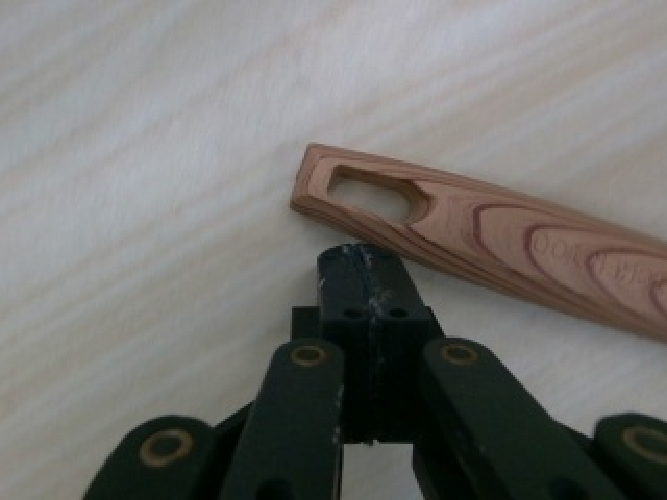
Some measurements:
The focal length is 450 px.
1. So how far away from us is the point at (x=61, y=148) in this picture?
3.9 inches
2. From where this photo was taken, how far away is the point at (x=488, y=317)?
4.5 inches
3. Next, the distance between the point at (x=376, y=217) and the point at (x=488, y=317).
1.6 inches
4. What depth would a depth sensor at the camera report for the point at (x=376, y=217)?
3.9 inches
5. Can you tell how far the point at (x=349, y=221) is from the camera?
3.9 inches
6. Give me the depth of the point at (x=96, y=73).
3.9 inches
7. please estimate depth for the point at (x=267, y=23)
4.0 inches
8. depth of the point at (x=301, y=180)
4.1 inches
